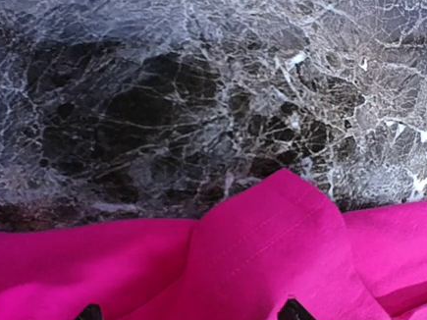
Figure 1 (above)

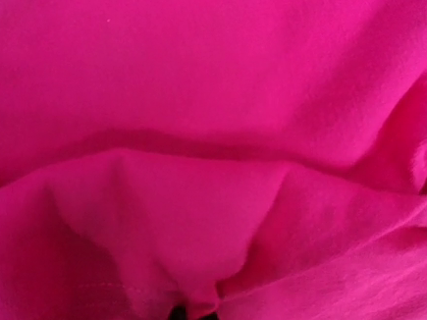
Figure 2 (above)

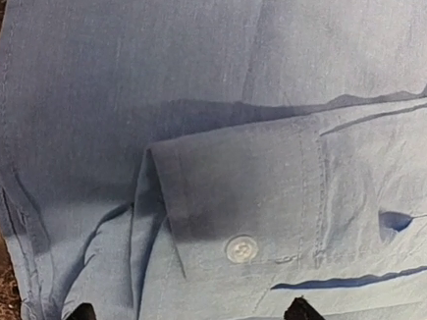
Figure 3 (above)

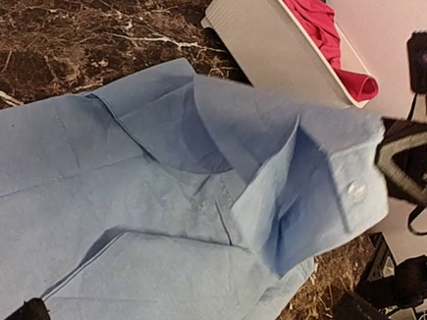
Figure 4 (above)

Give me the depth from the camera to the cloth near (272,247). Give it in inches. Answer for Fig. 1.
About 4.3 in
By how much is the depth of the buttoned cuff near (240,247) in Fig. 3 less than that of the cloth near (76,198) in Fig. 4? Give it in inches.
7.8 in
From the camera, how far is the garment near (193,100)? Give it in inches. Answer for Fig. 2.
About 3.2 in
